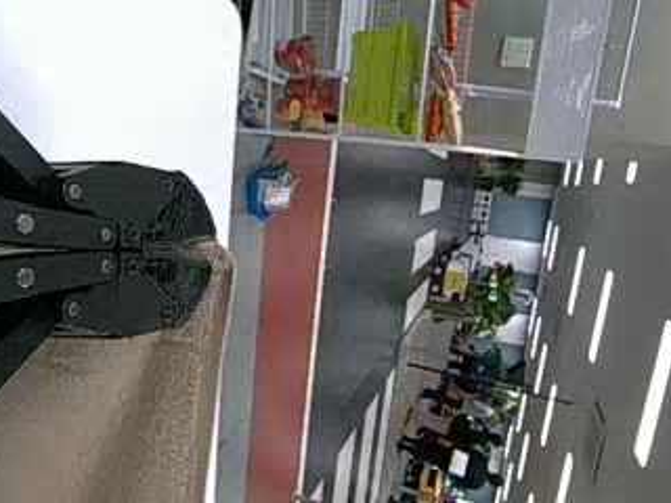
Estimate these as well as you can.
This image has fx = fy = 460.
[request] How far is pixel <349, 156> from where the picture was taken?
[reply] 11.7 ft
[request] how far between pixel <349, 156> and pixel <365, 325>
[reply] 6.4 ft
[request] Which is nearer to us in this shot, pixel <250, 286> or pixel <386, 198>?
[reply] pixel <250, 286>
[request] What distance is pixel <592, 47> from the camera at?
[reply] 4.7 ft
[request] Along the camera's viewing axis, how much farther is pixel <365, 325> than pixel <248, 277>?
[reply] 7.7 ft
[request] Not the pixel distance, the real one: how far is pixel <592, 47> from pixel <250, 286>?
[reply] 6.1 ft
